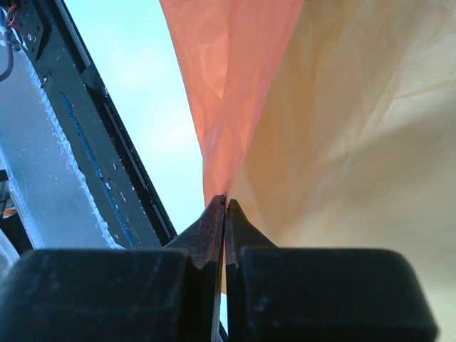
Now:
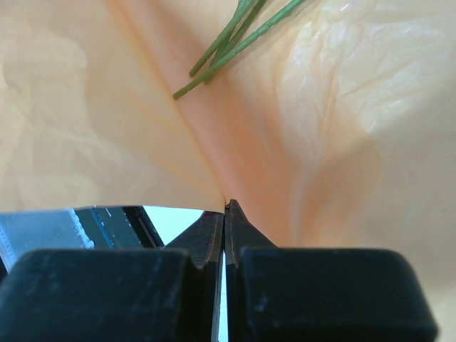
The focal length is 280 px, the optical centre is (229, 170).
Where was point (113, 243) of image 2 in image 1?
[127, 227]
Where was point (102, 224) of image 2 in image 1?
[117, 207]
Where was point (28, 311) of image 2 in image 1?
on the gripper
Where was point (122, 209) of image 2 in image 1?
[137, 195]
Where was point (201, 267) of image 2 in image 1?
on the gripper
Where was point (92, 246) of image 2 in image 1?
[106, 227]
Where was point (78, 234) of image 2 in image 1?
[93, 213]
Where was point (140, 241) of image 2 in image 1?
[153, 230]
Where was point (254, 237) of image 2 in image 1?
on the gripper
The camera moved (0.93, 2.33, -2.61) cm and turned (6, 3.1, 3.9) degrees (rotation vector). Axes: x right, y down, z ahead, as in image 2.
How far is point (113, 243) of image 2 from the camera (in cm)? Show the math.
In image 1: (127, 227)
Lens distortion: small
With the camera's turn undone = (127, 227) rotated by (-6, -3.1, -3.9) degrees = (112, 268)
Disparity in y = 268 - 243 = 25 px
Pixels from centre = 268 - 170 = 98 px
Depth = (focal length * move down - pixels from centre * move ahead) / disparity = (280 * 2.33 - 98 * (-2.61)) / 25 = (652.4 - (-255.78)) / 25 = 908.18 / 25 = 36.3 cm
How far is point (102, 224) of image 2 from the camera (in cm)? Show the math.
In image 1: (117, 207)
Lens distortion: small
With the camera's turn undone = (117, 207) rotated by (-6, -3.1, -3.9) degrees = (100, 247)
Disparity in y = 247 - 224 = 23 px
Pixels from centre = 247 - 170 = 77 px
Depth = (focal length * move down - pixels from centre * move ahead) / disparity = (280 * 2.33 - 77 * (-2.61)) / 23 = (652.4 - (-200.97)) / 23 = 853.37 / 23 = 37.1 cm
